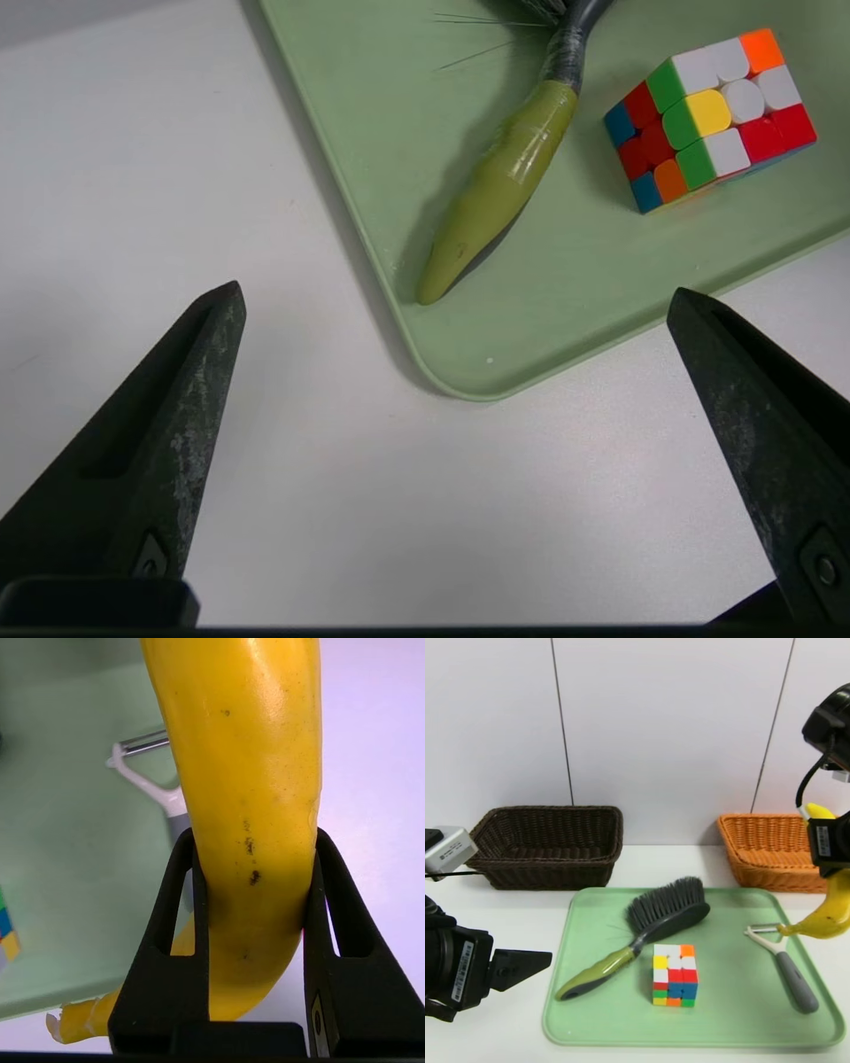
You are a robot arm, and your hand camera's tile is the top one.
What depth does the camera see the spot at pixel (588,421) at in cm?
27.4 centimetres from the camera.
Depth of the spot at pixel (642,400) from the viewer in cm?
28.2 centimetres or so.
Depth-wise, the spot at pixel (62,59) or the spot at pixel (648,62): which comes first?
The spot at pixel (62,59) is closer.
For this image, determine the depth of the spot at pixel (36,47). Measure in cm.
Roughly 24.2 centimetres.
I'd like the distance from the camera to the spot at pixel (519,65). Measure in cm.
It's 28.6 centimetres away.
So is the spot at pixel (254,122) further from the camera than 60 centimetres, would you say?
Nope.
